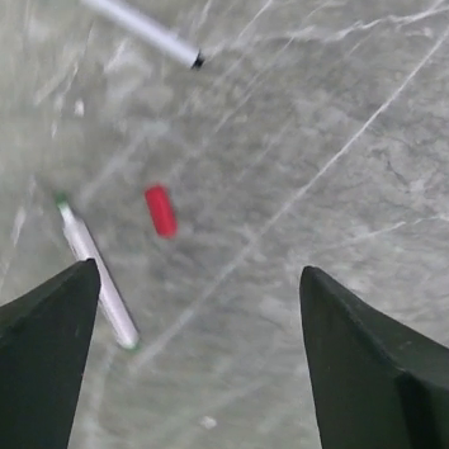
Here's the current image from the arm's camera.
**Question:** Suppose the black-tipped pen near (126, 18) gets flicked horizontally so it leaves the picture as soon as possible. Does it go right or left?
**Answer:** left

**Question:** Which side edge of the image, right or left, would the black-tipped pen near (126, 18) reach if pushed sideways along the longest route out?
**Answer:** right

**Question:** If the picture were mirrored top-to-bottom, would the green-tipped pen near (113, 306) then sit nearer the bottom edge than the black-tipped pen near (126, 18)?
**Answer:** no

